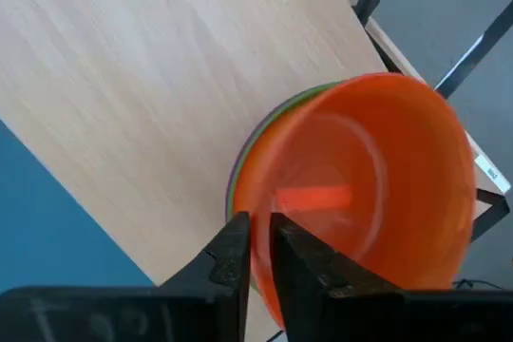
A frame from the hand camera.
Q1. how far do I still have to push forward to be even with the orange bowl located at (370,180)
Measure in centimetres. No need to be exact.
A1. 6

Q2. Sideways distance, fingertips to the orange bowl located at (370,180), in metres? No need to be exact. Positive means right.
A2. +0.07

